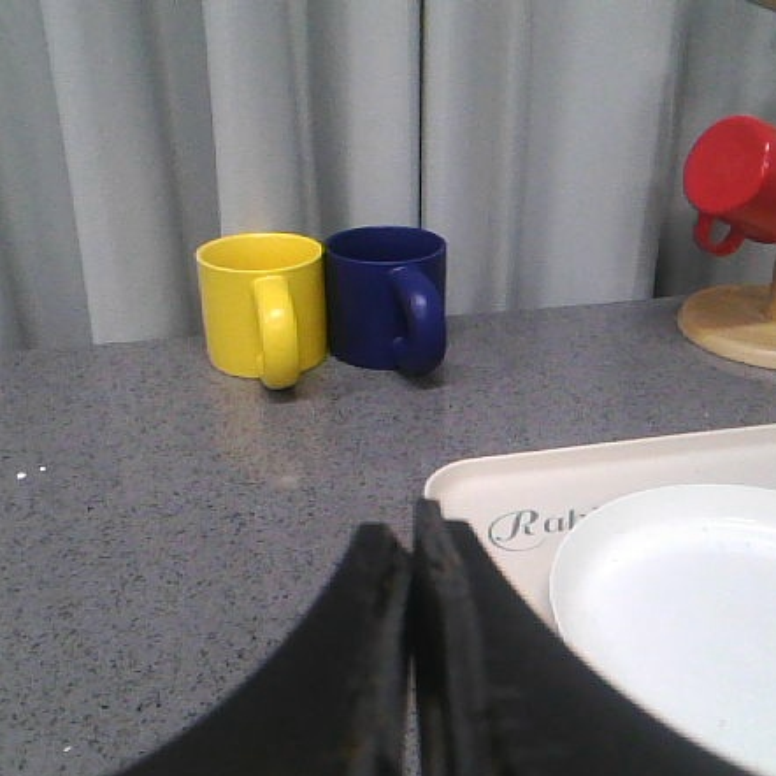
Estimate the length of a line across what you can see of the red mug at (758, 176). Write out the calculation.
Real size ~ 8.3 cm
Edge pixels: (747, 117), (771, 241)
Apparent size = sqrt((771 - 747)**2 + (241 - 117)**2) = 126 px
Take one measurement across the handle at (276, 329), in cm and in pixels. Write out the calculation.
Real size ~ 7.4 cm
Edge pixels: (272, 275), (282, 387)
Apparent size = sqrt((282 - 272)**2 + (387 - 275)**2) = 112 px
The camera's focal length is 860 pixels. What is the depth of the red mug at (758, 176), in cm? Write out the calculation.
Distance from the camera = focal length * real size / apparent size = 860 * 8.3 / 126 = 56.7 cm
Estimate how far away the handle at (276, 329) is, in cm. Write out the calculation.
Distance from the camera = focal length * real size / apparent size = 860 * 7.4 / 112 = 56.8 cm
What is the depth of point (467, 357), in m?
0.633
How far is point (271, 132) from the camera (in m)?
0.619
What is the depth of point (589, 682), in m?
0.077
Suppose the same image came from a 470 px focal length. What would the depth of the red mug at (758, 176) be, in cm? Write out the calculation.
Distance from the camera = focal length * real size / apparent size = 470 * 8.3 / 126 = 31.0 cm
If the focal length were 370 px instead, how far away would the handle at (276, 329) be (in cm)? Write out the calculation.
Distance from the camera = focal length * real size / apparent size = 370 * 7.4 / 112 = 24.4 cm
